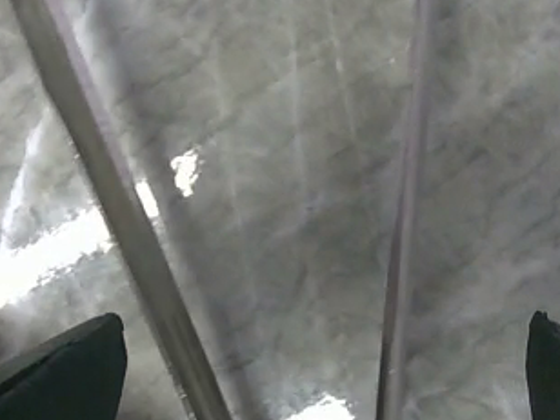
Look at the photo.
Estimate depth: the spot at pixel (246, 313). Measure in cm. 17.6 cm
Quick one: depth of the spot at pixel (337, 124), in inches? 6.6 in
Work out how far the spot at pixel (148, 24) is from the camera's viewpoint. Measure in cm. 16.9 cm
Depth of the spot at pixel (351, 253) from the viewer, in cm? 17.1 cm
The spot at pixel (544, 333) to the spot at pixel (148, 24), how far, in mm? 110 mm
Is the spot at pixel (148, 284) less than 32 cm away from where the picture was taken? yes
